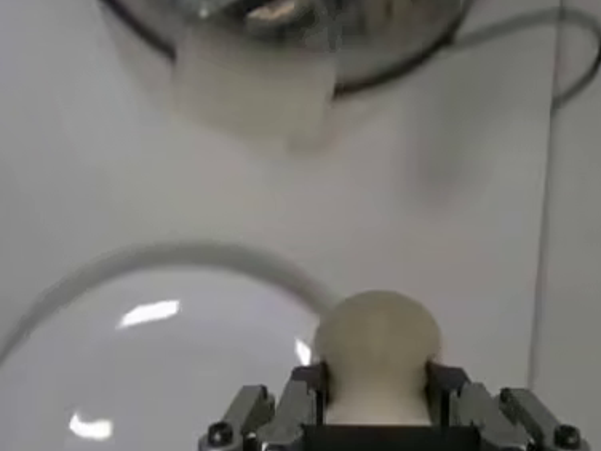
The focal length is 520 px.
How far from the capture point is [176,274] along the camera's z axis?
17.51 inches

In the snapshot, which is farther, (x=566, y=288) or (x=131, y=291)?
(x=566, y=288)

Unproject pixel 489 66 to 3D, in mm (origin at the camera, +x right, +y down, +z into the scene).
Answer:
(197, -164, 533)

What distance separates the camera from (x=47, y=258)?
444 millimetres

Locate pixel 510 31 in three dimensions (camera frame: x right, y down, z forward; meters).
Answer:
(0.223, -0.205, 0.544)

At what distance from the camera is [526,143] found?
527mm

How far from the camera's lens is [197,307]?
1.471ft

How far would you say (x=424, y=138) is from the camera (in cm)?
51.0

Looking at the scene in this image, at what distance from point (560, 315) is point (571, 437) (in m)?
0.411

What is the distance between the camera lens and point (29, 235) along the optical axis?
1.461 ft

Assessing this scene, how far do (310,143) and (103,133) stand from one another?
17.9 cm

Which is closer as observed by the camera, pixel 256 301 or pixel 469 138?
pixel 256 301

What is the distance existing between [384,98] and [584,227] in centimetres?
24.6

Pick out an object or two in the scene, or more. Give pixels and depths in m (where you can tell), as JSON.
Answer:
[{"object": "baozi", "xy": [379, 347]}, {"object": "plate", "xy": [122, 387], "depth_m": 0.434}]

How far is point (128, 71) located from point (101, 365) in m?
0.252

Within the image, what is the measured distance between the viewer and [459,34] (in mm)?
534

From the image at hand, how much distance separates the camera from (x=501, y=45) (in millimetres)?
539
